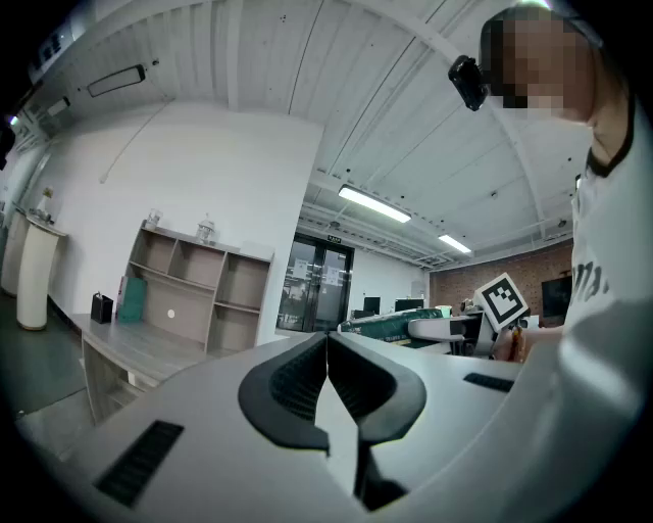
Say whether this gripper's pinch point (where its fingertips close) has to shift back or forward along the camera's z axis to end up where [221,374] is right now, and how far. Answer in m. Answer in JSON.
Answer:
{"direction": "back", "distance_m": 0.059}

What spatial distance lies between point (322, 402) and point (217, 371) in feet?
1.982

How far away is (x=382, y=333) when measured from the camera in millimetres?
195

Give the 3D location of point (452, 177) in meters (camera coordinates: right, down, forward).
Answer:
(1.823, -1.186, 1.691)

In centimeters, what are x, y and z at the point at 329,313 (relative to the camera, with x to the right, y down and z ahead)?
(8.2, 138.4, 383.8)

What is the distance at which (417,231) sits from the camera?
3262mm

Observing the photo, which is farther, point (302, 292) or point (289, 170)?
point (302, 292)

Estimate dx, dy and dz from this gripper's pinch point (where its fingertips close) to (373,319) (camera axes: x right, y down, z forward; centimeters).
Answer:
(6.2, 3.4, 10.1)

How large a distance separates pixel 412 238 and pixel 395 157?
2.464 meters

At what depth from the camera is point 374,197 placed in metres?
1.934

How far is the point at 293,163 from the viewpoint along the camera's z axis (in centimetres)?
115.3

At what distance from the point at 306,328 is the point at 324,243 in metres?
2.263

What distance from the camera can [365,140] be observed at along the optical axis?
1547 millimetres

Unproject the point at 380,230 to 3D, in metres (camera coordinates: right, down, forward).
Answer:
(1.197, -0.644, 3.263)

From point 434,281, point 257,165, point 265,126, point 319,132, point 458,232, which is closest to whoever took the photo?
point 257,165

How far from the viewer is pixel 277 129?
3.881 feet

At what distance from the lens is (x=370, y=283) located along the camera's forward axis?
4.320m

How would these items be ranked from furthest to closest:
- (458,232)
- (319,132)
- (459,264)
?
(459,264) > (458,232) > (319,132)

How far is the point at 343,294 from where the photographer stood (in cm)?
407.9

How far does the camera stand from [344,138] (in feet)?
5.144

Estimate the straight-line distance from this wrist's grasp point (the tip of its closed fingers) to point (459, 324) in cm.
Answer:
18.2

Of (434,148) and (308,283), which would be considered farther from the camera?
(308,283)

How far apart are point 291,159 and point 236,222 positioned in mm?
713

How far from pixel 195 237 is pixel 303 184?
0.851 metres

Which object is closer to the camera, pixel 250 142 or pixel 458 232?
pixel 250 142

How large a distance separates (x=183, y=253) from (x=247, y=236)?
1.364 ft

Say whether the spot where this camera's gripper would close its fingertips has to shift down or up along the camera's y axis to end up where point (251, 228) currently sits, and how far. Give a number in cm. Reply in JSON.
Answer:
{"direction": "up", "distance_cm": 25.6}
